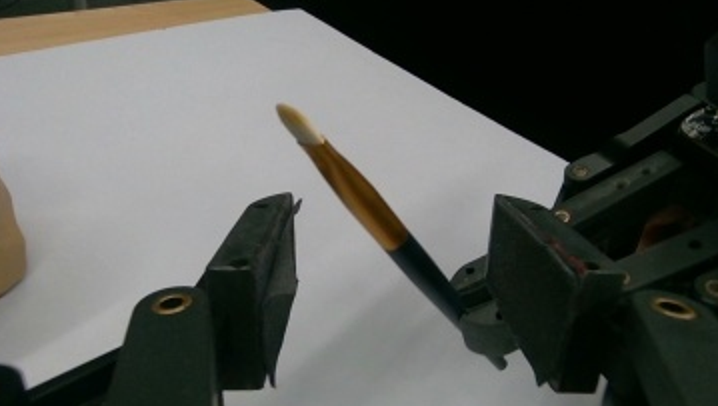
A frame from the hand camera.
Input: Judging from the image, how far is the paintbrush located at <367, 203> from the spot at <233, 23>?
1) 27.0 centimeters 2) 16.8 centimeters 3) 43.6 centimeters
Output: 3) 43.6 centimeters
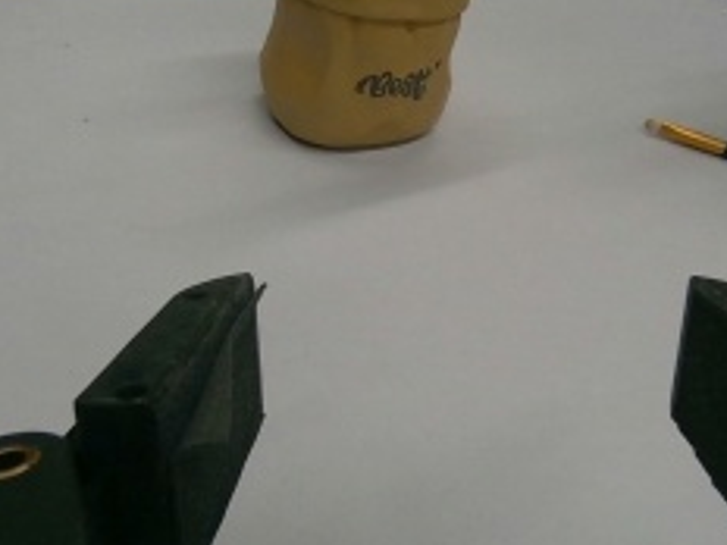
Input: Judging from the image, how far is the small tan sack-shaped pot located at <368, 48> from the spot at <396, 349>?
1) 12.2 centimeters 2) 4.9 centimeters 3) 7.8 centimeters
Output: 1) 12.2 centimeters
